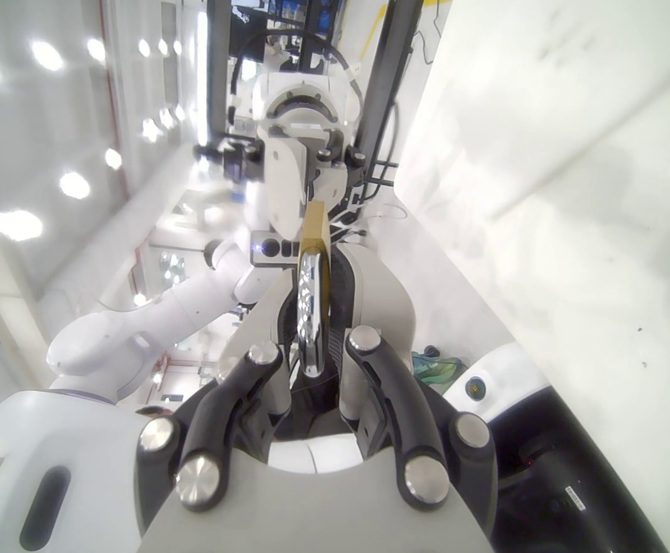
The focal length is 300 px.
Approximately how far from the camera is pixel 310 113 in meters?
0.225

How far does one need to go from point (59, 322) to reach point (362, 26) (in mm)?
5026

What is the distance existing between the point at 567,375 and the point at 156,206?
6.042m

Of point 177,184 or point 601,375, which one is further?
point 177,184

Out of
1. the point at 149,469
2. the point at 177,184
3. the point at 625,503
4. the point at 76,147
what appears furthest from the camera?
the point at 177,184

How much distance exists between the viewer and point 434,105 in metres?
0.444

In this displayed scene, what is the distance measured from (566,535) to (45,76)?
529.9 cm

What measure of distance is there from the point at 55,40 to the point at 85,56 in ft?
1.594

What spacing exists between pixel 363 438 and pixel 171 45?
6.615 m

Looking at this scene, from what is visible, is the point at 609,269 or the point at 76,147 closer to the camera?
the point at 609,269

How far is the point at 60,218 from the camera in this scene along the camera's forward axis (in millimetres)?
3637

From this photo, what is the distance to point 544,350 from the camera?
0.246 metres

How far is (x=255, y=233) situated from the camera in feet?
0.916

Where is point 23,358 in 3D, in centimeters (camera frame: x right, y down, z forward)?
(-371.9, 97.8, 326.7)

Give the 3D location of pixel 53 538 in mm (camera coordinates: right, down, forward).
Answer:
(-238, 223, 221)

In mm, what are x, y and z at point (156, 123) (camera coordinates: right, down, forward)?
(-3184, -2746, 5152)

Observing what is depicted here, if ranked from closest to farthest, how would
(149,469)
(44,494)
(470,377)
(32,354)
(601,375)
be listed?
(149,469)
(601,375)
(44,494)
(470,377)
(32,354)

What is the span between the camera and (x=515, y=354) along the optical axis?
23.82 inches

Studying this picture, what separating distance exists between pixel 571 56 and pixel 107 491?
56.2cm

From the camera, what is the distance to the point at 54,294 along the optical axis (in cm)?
360.2

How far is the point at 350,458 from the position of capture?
0.360m

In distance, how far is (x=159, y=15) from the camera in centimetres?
431.2

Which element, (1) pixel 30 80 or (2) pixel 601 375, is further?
(1) pixel 30 80
